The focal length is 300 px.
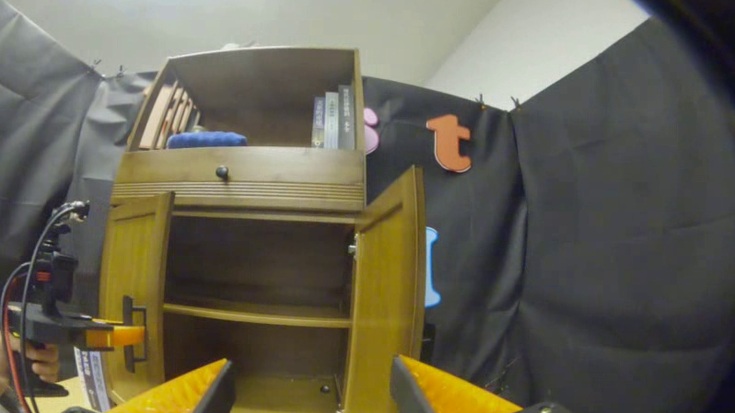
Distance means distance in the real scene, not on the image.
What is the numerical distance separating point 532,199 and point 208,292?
1088 mm

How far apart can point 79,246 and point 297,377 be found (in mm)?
830

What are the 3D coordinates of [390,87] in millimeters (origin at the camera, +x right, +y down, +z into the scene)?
(110, -529, 1079)

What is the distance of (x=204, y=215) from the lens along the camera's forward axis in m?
0.460

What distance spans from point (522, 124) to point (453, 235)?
0.587m

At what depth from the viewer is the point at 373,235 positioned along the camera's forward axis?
0.390 m

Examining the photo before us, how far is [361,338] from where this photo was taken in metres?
0.388

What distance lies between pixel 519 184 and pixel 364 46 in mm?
1575

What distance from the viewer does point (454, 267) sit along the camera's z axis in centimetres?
87.7

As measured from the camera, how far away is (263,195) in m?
0.483

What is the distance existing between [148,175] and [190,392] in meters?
0.533

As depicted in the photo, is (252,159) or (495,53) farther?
(495,53)

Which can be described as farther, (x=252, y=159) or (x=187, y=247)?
(x=187, y=247)

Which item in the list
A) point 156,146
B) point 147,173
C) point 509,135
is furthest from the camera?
point 509,135

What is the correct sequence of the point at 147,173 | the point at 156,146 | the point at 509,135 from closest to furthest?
the point at 147,173, the point at 156,146, the point at 509,135

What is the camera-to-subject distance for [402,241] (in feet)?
0.907

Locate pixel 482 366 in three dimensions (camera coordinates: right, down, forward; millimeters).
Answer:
(411, 571, 793)

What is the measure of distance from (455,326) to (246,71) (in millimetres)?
1068

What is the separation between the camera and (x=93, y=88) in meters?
0.656

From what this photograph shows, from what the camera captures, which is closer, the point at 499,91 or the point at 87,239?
the point at 87,239

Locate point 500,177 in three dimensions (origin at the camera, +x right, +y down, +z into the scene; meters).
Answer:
(0.473, -0.127, 0.970)

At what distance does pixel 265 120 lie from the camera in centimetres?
92.7

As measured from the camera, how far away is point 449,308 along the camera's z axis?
0.839 meters
